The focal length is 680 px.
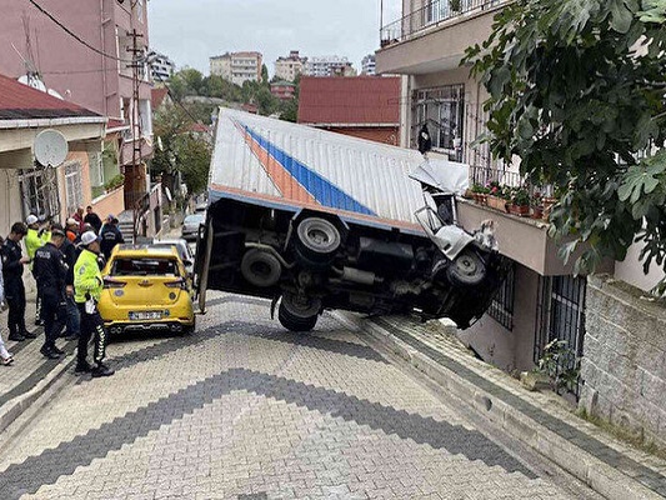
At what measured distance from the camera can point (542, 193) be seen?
8.73 m

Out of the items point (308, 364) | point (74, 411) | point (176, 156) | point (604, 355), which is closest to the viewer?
point (604, 355)

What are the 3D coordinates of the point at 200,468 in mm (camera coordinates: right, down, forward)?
(-1066, 1754, 5480)

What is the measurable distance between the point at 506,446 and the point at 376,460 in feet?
4.14

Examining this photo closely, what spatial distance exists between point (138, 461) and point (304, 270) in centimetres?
550

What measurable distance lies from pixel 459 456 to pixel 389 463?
0.65 m

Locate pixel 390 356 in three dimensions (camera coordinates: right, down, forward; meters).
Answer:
(0.85, 1.59, 10.12)

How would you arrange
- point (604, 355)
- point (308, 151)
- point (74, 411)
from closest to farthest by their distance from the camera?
point (604, 355) < point (74, 411) < point (308, 151)

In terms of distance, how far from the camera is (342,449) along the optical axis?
5836 mm

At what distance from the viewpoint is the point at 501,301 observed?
11.7 m

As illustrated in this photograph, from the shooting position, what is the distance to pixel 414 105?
1619 centimetres

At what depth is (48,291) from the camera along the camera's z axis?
362 inches

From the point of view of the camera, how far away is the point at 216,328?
1204 cm

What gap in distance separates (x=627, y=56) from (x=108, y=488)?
16.5 ft

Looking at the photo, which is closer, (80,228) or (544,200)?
(544,200)

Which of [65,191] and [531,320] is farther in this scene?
[65,191]

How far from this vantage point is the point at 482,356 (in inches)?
499

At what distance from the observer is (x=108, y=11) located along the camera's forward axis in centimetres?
2705

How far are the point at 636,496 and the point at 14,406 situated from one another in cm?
590

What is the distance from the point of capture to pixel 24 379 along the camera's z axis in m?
8.34

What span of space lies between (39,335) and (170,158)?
3553cm

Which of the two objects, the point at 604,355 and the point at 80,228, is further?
the point at 80,228

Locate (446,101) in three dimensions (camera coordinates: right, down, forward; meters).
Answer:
(2.38, -3.10, 14.28)
